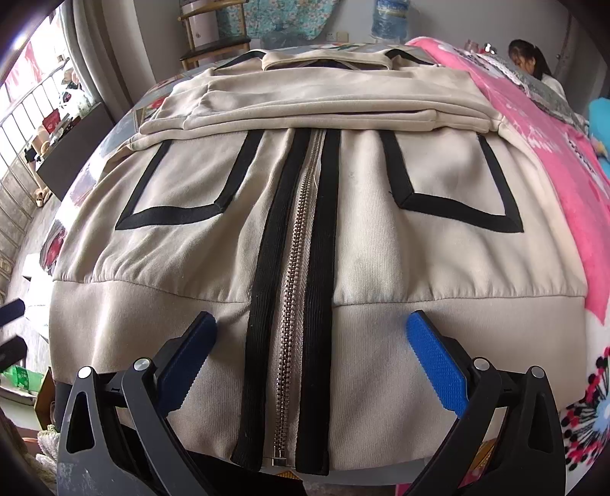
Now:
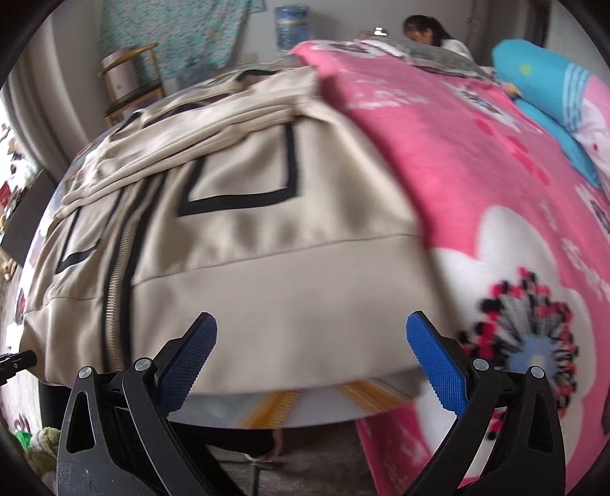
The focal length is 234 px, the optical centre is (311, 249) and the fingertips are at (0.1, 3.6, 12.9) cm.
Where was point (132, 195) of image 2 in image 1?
[280, 145]
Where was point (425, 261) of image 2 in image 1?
[584, 322]
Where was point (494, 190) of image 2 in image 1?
out of view
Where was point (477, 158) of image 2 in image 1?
[603, 230]
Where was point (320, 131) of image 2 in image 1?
[512, 158]
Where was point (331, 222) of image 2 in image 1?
[556, 272]
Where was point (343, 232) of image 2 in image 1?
[564, 286]
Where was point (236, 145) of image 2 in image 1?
[429, 135]
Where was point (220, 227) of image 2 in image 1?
[465, 245]
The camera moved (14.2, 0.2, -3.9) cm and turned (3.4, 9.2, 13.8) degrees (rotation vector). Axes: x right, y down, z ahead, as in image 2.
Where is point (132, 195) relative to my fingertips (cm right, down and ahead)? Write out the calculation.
Same point in image 1: (280, 145)
Lens distortion: too large to triangulate
Depth ≈ 21.5 cm
Right of the camera ≈ -21.6 cm
Down from the camera ≈ -6.5 cm
From the fingertips = (right, down, depth) − fingertips = (-21.6, -6.5, 21.5) − (0.1, 3.6, 12.9) = (-21.7, -10.1, 8.6) cm
Would the fingertips close on that exact spot? no
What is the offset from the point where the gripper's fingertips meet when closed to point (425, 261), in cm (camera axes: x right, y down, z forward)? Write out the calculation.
Same point in image 1: (584, 322)
Lens distortion: too large to triangulate
Depth ≈ 15.2 cm
Right of the camera ≈ 8.0 cm
Down from the camera ≈ 0.9 cm
From the fingertips = (right, down, depth) − fingertips = (8.0, 0.9, 15.2) − (0.1, 3.6, 12.9) = (7.9, -2.7, 2.3) cm
Would the fingertips close on that exact spot? no
